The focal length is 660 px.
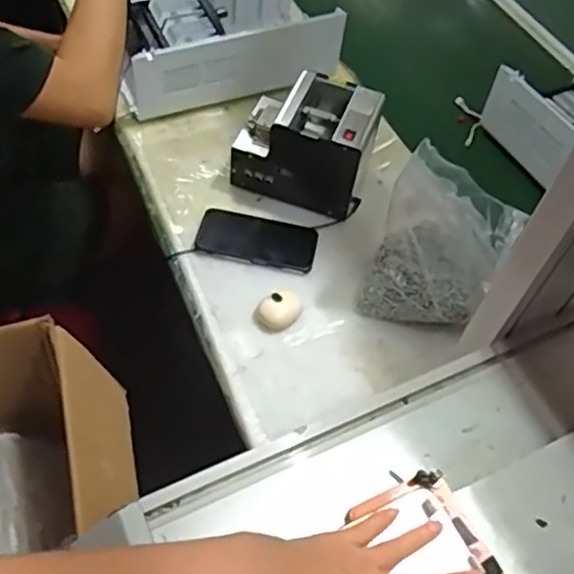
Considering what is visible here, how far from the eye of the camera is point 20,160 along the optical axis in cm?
107.0

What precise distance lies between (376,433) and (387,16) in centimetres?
189.7

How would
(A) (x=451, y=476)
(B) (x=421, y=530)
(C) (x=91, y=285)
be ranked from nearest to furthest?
(B) (x=421, y=530) < (A) (x=451, y=476) < (C) (x=91, y=285)

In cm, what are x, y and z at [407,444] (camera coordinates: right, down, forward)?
(10.9, 14.3, 60.0)

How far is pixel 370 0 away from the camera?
2149mm

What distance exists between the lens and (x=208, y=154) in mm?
1038

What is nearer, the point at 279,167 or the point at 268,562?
the point at 268,562

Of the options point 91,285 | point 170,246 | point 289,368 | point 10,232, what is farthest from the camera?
point 91,285

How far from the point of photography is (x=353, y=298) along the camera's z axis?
869 mm

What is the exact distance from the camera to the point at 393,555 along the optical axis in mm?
472

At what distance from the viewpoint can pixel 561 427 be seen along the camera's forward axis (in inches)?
24.08

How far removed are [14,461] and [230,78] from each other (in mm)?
655

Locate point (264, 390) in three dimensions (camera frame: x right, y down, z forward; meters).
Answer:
(-0.027, 0.123, 0.784)

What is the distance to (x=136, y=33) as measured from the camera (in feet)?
3.54

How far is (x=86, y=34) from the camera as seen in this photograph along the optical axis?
0.85m

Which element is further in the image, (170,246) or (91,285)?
(91,285)

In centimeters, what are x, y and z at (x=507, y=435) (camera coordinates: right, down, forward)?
(20.2, 13.6, 61.0)

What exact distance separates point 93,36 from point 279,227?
35.3 centimetres

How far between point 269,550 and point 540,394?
1.167 feet

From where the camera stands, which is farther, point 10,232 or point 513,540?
point 10,232

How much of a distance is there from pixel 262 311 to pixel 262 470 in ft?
0.95

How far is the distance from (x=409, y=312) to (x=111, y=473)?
40.8 cm

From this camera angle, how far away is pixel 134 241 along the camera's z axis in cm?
131.9
